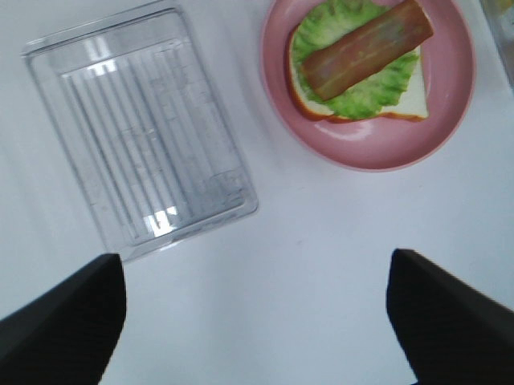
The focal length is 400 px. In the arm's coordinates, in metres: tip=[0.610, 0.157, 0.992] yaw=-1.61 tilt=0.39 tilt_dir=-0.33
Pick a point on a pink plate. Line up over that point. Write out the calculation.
Pink plate: at (379, 143)
Where the gripper would land: (218, 209)
Error right in the picture ≈ 0.158 m
Error up in the picture ≈ 0.066 m
Picture right, in the arm's axes = (cos(yaw), sin(yaw)) = (cos(-1.61), sin(-1.61)) = (-0.039, -0.999)
Picture up, in the arm's axes = (-sin(yaw), cos(yaw)) = (0.999, -0.039)
Move = error right × picture right + error up × picture up = 0.158 × (-0.039, -0.999) + 0.066 × (0.999, -0.039) = (0.060, -0.160) m
New position = tip + move = (0.610, 0.157) + (0.060, -0.160) = (0.670, -0.003) m
Distance to move = √(0.060² + (-0.160)²) = 0.171 m
Lined up before moving (within 0.02 m)? 0.171 ≥ 0.02, so no
